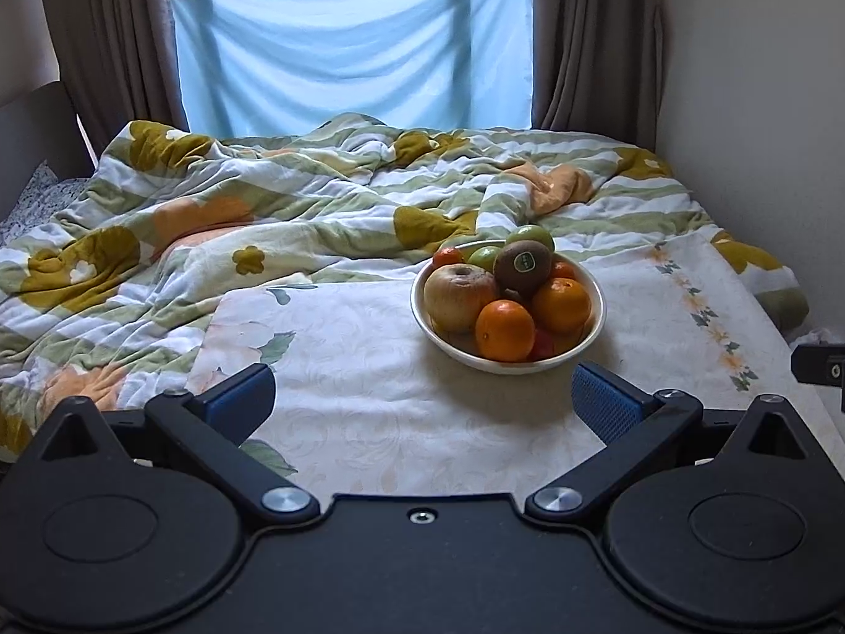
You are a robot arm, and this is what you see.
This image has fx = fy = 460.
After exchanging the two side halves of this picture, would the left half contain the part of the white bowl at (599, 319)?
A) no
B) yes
B)
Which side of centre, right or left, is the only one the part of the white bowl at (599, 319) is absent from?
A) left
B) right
A)
